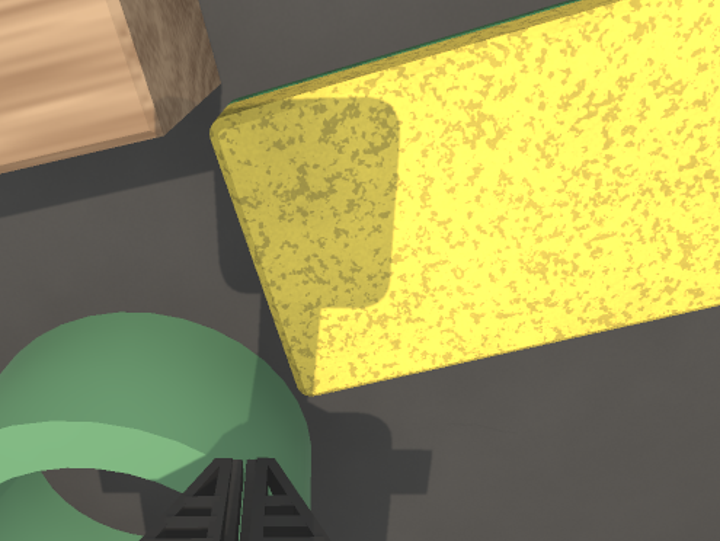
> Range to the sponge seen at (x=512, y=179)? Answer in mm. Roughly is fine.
126
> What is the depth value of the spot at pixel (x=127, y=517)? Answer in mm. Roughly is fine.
194
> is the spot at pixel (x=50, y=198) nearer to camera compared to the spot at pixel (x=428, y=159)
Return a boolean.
false
